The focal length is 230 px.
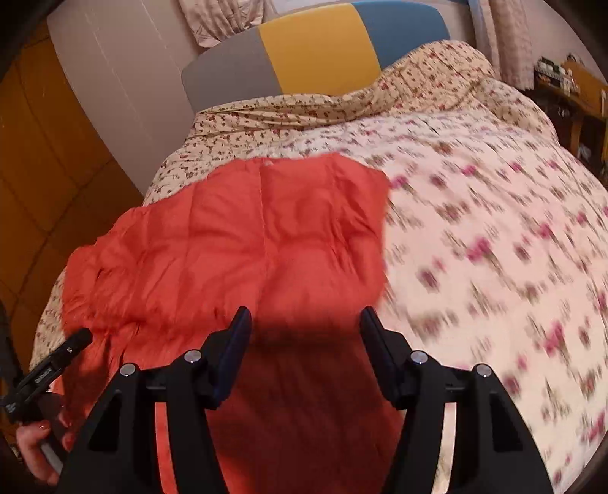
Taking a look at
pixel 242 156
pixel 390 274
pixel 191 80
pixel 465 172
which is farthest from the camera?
pixel 191 80

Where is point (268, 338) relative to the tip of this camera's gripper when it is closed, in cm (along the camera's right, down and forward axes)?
(-2.4, 1.9, 2.0)

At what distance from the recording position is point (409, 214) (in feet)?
0.69

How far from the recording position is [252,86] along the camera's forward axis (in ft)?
2.27

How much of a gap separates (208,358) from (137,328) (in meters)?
0.17

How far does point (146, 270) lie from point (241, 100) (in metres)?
0.79

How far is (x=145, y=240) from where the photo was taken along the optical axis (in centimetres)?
24.1

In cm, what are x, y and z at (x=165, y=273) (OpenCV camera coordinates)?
(-13.9, 1.8, 20.5)

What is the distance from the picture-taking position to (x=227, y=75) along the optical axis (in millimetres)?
664

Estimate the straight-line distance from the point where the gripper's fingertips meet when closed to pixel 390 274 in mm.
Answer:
90

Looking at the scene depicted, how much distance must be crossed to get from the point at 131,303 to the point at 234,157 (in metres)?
0.49

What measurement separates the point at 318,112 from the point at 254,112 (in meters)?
0.23

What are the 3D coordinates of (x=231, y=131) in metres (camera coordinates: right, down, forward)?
(-0.278, -0.481, 0.788)

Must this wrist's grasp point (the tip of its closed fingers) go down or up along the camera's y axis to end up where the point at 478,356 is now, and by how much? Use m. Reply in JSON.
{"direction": "down", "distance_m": 0.032}

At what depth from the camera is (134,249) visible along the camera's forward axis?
0.24 meters

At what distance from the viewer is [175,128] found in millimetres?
1094

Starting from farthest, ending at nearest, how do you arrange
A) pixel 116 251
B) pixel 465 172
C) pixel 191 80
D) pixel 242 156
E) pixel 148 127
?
pixel 148 127 → pixel 191 80 → pixel 242 156 → pixel 116 251 → pixel 465 172

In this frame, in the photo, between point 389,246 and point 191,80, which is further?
point 191,80

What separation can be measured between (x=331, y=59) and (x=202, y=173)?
60.4cm

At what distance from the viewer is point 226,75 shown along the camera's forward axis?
0.67 m

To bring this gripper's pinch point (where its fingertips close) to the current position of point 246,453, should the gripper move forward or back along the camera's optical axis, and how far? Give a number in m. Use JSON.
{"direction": "back", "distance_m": 0.039}

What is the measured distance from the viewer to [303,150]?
44.8 cm

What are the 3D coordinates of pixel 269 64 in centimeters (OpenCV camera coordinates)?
(-12.4, -69.7, 63.7)

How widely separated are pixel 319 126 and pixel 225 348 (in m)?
0.84

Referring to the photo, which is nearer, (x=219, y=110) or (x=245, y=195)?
(x=245, y=195)

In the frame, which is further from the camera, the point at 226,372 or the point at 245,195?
the point at 245,195

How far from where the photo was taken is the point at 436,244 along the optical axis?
181 millimetres
